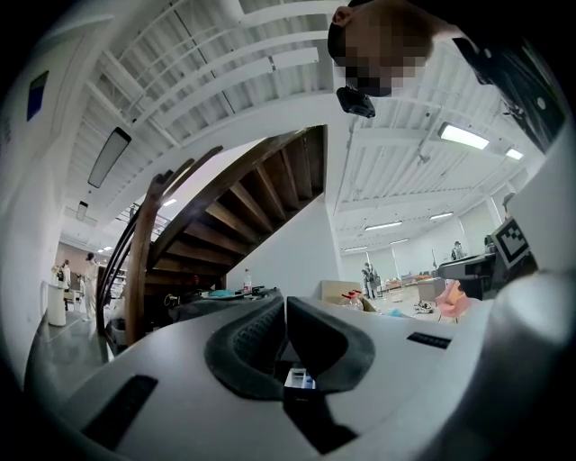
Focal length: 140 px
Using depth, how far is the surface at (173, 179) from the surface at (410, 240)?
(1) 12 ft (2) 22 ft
2
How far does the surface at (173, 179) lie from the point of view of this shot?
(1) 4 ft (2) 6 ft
1
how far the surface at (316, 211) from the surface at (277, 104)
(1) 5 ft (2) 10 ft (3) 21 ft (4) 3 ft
1
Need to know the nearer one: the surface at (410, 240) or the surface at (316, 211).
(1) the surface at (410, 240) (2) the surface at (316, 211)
2
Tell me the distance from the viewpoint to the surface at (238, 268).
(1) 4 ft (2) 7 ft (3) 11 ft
2
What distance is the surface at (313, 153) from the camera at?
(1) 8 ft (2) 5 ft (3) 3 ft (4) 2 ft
2
